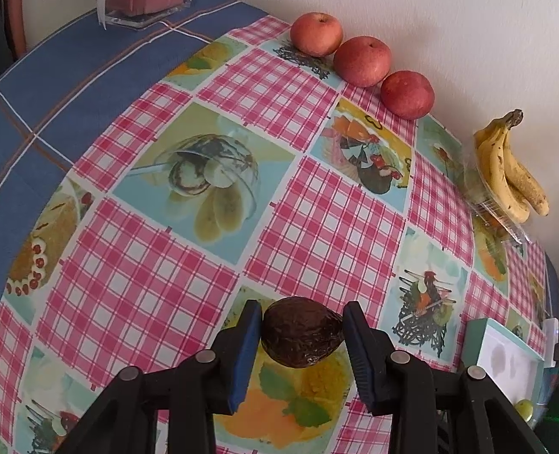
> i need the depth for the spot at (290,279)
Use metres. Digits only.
0.188
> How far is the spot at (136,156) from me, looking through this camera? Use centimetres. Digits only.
18.3
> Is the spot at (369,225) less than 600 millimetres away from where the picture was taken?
yes
